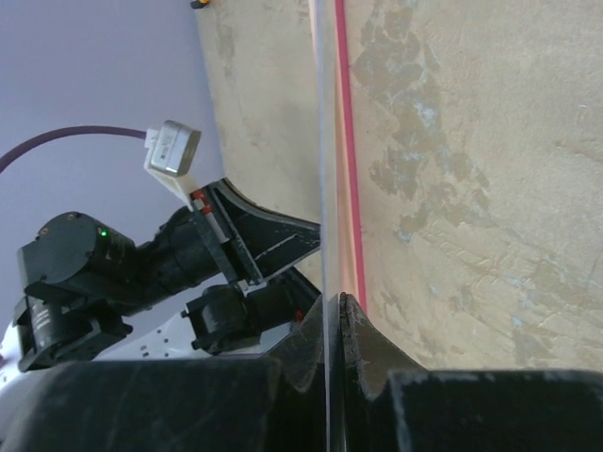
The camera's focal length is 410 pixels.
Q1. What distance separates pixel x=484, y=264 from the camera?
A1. 9.9 in

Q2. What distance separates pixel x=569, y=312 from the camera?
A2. 8.0 in

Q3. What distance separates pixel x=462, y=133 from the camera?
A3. 9.5 in

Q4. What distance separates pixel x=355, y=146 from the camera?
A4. 14.0 in

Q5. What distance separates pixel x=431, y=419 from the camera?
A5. 1.2 in

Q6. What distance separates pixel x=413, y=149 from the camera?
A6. 11.2 in

